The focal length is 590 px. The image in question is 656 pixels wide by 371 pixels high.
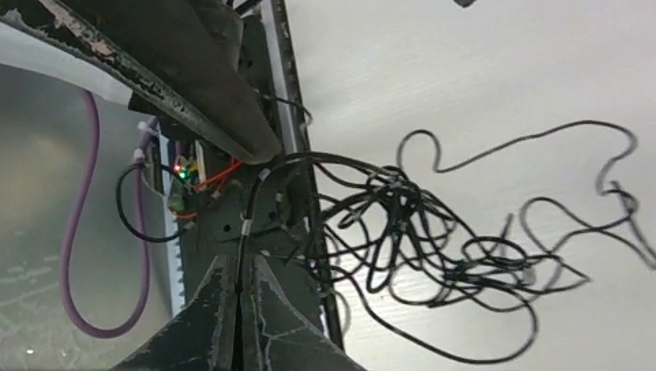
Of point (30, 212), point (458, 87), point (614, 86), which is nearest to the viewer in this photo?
point (614, 86)

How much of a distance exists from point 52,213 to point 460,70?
1.283 feet

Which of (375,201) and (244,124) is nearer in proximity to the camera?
(244,124)

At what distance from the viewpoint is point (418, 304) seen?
414 mm

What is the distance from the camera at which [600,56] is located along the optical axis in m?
0.42

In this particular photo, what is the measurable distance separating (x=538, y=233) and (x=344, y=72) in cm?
19.2

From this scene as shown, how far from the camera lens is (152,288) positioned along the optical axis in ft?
1.58

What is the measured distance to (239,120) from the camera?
127mm

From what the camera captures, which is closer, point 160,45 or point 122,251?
point 160,45

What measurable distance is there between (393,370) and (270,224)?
13.9cm

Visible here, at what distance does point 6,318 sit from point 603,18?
55.6 cm

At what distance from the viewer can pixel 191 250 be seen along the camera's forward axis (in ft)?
1.56

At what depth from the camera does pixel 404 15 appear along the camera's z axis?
19.01 inches

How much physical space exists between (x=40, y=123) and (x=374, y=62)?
1.166 ft

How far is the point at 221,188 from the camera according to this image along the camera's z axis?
0.48m

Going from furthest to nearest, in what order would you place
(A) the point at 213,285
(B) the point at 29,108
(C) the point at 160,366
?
(B) the point at 29,108
(A) the point at 213,285
(C) the point at 160,366

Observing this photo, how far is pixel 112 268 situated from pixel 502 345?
322mm

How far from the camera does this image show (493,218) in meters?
0.41

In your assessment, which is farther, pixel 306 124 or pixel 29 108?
pixel 29 108

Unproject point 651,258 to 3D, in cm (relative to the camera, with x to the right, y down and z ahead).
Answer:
(19.0, 4.4, 37.9)

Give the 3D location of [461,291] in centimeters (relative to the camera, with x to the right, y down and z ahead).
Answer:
(8.7, 7.1, 40.8)

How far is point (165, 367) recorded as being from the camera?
0.244 feet

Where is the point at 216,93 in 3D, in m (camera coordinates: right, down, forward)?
(-0.024, -0.020, 0.125)
